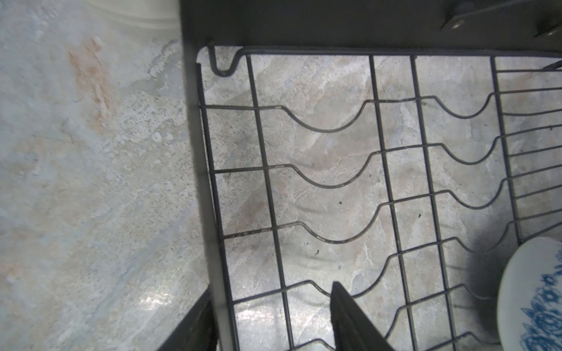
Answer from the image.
sideways + vertical offset from gripper axis to the dish rack at (219, 172)
Left: 4 cm; up: 3 cm
How far forward along the tool axis does the dish rack at (219, 172) sit relative to the gripper's fingertips?
7 cm
